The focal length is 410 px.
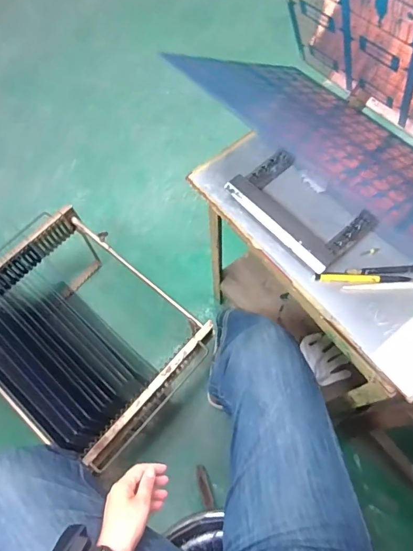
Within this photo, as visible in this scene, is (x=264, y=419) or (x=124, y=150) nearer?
(x=264, y=419)

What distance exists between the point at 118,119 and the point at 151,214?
1.279ft

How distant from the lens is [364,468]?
0.94m

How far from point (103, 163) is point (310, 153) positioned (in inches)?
32.88

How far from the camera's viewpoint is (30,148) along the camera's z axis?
1.31 metres

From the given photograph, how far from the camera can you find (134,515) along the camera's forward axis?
1.653ft

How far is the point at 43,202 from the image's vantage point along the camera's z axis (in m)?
1.24

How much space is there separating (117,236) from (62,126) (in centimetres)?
45.9

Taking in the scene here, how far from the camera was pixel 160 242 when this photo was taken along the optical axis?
1.21 metres

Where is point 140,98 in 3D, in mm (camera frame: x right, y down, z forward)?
(-225, -608, 1405)

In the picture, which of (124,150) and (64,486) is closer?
(64,486)

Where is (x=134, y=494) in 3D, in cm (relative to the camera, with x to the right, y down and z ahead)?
(-9.4, 28.5, 52.7)

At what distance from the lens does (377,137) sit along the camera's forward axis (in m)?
0.61

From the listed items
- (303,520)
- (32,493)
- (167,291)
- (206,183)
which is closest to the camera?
(303,520)

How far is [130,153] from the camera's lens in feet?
4.33

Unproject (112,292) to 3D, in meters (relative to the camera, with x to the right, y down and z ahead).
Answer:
(-0.259, 0.047, 1.129)

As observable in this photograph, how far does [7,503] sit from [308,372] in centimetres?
43.1

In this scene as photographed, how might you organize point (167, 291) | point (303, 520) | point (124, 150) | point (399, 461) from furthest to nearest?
point (124, 150) > point (167, 291) > point (399, 461) > point (303, 520)

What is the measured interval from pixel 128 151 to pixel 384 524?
1230mm

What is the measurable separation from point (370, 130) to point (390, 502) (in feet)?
2.60

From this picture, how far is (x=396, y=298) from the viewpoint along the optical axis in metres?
0.58

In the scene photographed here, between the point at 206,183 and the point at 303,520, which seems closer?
the point at 303,520

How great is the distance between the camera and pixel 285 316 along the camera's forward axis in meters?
0.94
